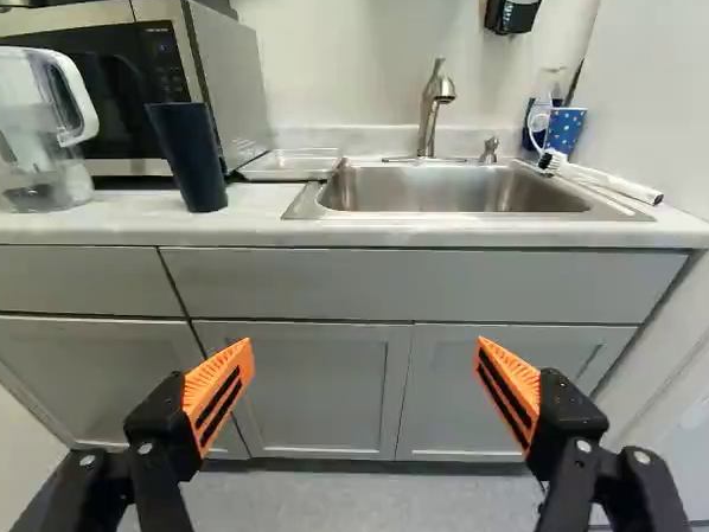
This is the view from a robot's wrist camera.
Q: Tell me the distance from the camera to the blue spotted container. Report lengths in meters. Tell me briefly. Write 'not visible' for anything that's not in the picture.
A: That's 0.71 m.
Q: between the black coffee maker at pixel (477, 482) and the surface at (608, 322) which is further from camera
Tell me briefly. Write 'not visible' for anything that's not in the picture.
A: not visible
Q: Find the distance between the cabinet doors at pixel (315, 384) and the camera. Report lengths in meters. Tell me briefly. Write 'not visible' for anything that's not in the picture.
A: About 0.58 m.
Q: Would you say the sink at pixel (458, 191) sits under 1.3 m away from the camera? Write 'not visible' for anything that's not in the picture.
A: yep
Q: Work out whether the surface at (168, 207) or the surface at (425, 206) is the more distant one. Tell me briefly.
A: The farther one is the surface at (425, 206).
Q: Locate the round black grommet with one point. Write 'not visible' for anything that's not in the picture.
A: not visible
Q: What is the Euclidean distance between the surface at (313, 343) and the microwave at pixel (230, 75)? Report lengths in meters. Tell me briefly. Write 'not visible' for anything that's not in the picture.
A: My estimate is 0.57 m.
